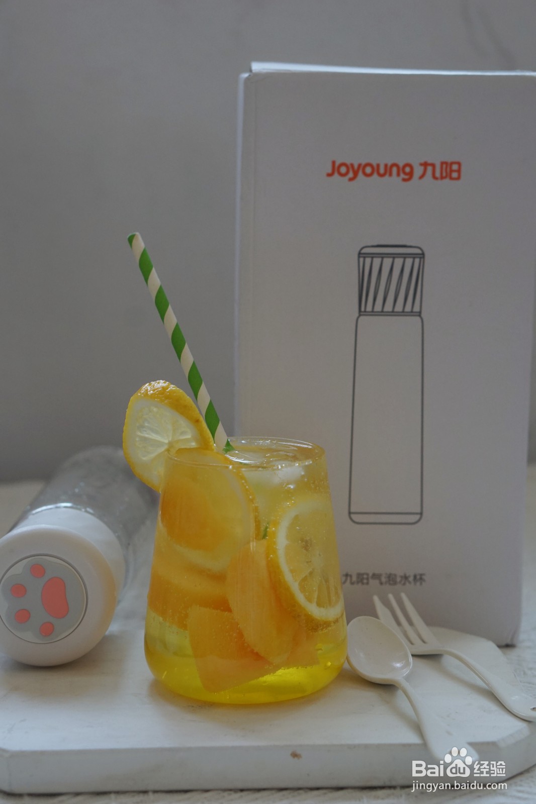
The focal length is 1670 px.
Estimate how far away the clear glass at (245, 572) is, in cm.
76.4
